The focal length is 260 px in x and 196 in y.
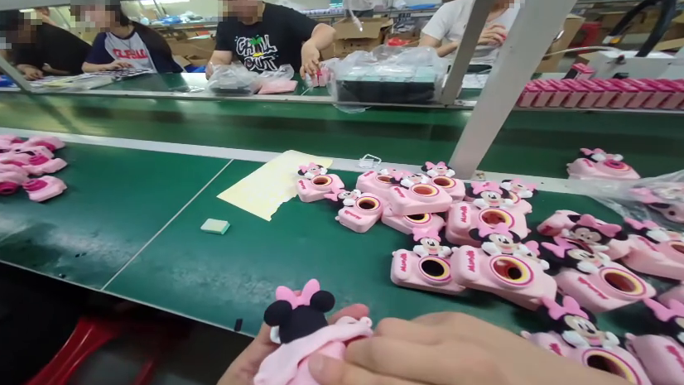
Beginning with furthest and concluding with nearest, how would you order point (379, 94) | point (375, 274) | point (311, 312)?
point (379, 94)
point (375, 274)
point (311, 312)

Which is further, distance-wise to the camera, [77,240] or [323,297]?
[77,240]

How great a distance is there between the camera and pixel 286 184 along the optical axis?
1.771ft

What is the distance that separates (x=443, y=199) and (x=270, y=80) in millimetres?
945

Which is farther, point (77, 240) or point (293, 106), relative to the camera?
point (293, 106)

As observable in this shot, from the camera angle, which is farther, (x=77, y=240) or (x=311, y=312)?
(x=77, y=240)

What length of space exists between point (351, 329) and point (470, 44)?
0.868 metres

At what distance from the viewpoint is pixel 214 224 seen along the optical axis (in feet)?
1.482

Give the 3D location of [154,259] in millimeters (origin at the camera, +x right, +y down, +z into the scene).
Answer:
(-311, 147, 417)

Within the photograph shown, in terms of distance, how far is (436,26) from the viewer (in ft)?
3.913

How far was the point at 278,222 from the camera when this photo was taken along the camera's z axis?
475 mm

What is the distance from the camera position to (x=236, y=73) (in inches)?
36.52

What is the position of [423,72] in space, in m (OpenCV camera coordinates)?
(0.269, -0.532, 0.849)

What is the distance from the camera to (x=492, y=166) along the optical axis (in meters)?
1.323

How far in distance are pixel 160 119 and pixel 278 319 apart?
6.257 feet

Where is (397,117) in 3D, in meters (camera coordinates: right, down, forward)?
(0.204, -0.369, 0.952)

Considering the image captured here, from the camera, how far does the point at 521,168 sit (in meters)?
1.334

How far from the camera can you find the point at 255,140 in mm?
1180

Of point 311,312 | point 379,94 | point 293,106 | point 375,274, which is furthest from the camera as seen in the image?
point 293,106

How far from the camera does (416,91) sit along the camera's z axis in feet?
2.701

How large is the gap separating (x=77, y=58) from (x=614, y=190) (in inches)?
109.75

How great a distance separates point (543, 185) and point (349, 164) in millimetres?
391

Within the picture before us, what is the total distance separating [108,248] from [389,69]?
937 millimetres
